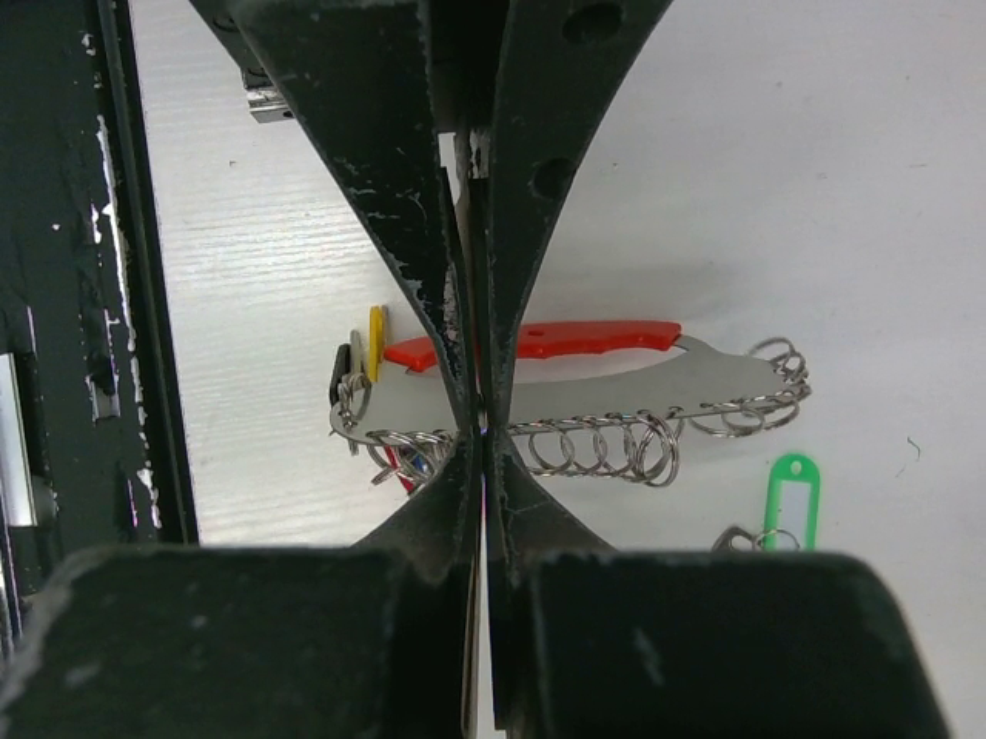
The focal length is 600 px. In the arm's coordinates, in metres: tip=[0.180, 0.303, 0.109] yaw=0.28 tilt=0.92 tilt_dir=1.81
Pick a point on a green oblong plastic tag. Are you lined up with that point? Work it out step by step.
Green oblong plastic tag: pixel (795, 478)
Spot straight below the gripper: (472, 419)
Error right in the image ≈ 0.137 m
Error up in the image ≈ -0.025 m
Image right, in the arm's axes = (cos(yaw), sin(yaw)) = (cos(0.28), sin(0.28)) = (0.961, 0.276)
Image up, in the arm's axes = (-sin(yaw), cos(yaw)) = (-0.276, 0.961)
Move = error right × image right + error up × image up = 0.137 × (0.961, 0.276) + (-0.025) × (-0.276, 0.961) = (0.139, 0.014) m
Target = tip + move = (0.180, 0.303) + (0.139, 0.014) = (0.319, 0.317) m
Distance to move = √(0.139² + 0.014²) = 0.140 m
Lined up (within 0.02 m)? 0.140 ≥ 0.02, so no
